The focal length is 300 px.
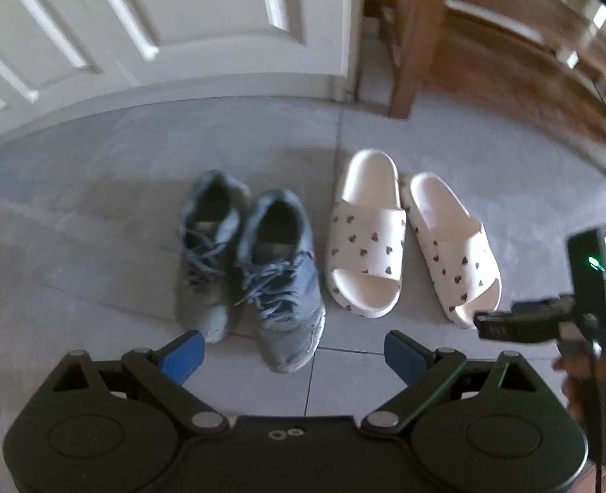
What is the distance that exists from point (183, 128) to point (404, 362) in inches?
22.42

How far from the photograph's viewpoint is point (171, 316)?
1.398 ft

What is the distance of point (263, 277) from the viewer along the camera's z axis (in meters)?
0.324

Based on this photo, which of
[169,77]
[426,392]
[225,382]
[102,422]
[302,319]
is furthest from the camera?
[169,77]

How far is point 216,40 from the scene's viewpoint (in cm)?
37.6

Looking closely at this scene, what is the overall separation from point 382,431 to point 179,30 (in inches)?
20.65

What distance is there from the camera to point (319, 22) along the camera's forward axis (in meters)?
0.332

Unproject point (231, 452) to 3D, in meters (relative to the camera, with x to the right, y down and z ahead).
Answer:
(-0.014, 0.041, 0.048)

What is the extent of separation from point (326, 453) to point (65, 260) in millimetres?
640

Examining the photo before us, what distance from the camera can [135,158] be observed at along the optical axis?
20.18 inches

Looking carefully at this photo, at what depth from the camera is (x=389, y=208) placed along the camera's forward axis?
0.408m

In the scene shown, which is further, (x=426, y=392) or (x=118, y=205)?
(x=118, y=205)

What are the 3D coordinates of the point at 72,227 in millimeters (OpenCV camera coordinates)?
(-477, -47, 483)

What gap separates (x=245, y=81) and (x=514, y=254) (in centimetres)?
57.5

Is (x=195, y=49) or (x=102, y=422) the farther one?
(x=195, y=49)

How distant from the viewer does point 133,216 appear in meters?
0.478

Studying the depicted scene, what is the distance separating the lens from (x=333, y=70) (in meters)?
0.427

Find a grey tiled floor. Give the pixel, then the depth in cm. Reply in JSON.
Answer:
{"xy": [102, 214], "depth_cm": 48.4}
